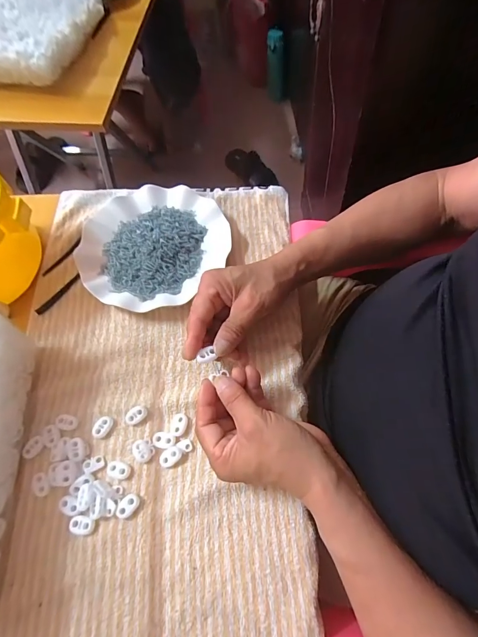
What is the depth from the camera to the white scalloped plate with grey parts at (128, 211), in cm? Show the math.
Edge pixels: (75, 251), (230, 251)
Real span across the line of sight ≈ 19.7 cm
Apparent span = 230 - 75 = 155 px
Focal length ≈ 340 px
Depth = focal length · real span / apparent span = 340 · 19.7 / 155 = 43.2 cm
